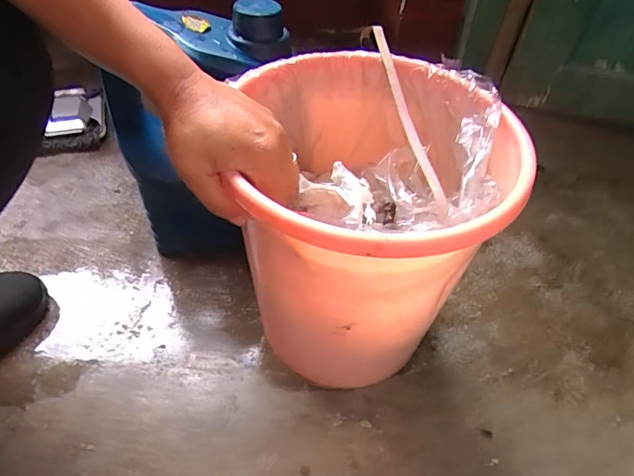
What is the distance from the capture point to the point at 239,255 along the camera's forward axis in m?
0.533

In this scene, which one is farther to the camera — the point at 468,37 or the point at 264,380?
the point at 468,37

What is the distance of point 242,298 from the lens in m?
0.548

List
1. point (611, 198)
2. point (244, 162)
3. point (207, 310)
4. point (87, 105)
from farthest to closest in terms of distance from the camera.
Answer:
point (87, 105)
point (611, 198)
point (207, 310)
point (244, 162)

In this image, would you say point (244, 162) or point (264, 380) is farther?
point (264, 380)

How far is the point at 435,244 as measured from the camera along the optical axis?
0.268 metres

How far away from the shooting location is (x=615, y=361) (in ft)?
1.634

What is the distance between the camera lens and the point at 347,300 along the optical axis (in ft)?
1.106

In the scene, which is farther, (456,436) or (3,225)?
(3,225)

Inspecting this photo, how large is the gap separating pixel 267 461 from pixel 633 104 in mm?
768

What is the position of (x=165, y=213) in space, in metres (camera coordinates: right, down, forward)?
(-0.174, -0.028, 0.514)

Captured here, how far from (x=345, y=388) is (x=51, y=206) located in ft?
1.554

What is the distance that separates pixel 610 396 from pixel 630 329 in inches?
4.02

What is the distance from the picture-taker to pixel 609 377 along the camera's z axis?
486 mm

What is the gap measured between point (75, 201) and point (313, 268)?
47.3 centimetres

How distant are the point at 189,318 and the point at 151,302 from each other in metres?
0.051

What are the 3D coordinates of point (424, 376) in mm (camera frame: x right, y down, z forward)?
(118, 152, 490)

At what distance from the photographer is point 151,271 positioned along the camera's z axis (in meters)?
0.567

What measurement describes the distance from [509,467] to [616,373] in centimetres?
17.1

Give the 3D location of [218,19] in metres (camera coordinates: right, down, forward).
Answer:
(-0.093, -0.204, 0.419)

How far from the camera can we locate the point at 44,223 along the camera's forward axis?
0.601 m

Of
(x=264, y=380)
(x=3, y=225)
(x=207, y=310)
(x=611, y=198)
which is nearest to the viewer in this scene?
(x=264, y=380)

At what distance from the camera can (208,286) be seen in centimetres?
55.7
